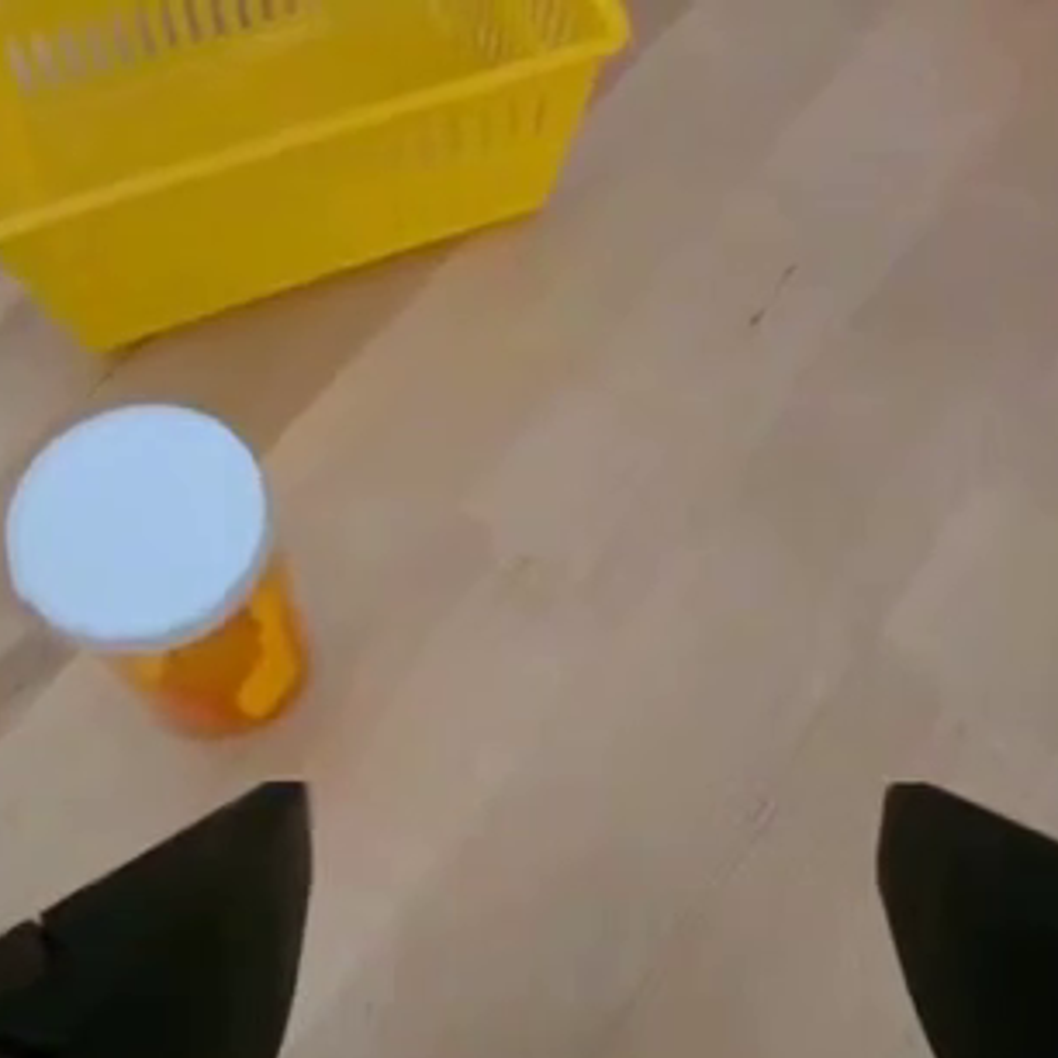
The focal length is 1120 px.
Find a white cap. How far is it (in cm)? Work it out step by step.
Position in the image: (143, 503)
Endpoints: (8, 529), (267, 529)
Size in pixels = 267 - 8 = 259 px
Real size: about 4.3 cm
Distance from the camera = focal length * real size / size in pixels = 1120 * 4.3 / 259 = 18.6 cm
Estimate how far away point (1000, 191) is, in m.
0.290
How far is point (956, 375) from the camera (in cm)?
26.9
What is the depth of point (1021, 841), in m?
0.087
